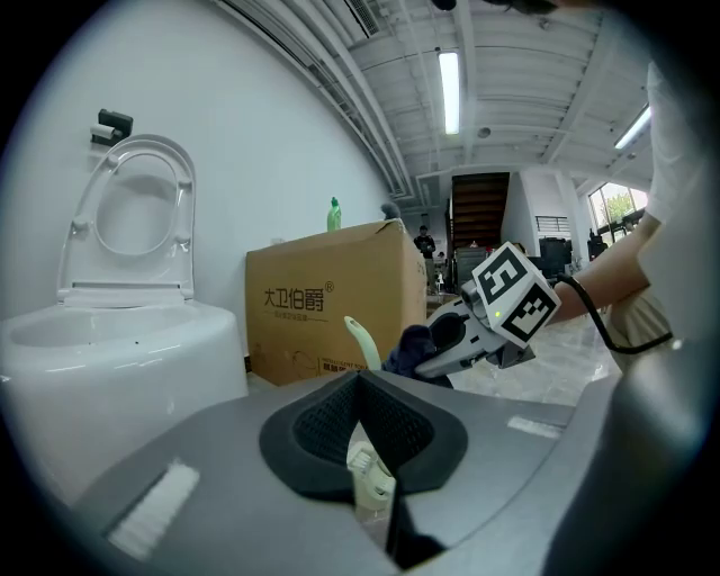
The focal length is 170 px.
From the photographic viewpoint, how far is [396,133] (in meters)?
2.086

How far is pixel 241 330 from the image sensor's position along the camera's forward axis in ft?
2.522

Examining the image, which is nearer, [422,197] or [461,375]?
[461,375]

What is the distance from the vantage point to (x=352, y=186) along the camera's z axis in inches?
73.37

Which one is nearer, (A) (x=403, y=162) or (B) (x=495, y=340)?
(B) (x=495, y=340)

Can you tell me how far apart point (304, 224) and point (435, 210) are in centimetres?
437.5

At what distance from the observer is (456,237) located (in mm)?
4099

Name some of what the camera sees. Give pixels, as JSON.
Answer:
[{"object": "handle", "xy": [361, 342]}, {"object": "holder", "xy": [372, 482]}]

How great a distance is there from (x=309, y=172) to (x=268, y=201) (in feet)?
1.792

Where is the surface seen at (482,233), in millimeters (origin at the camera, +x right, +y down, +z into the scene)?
(3126, -1408, 3705)

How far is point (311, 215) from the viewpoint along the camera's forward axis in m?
1.249

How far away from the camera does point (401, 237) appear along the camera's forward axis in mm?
450

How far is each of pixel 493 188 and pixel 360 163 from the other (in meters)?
2.952

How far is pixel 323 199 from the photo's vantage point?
1.385m

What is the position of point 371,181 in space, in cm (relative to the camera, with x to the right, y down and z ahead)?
(18.8, -170.2, 244.9)

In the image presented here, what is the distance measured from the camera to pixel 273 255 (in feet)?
2.184

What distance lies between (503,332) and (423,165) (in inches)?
150.19
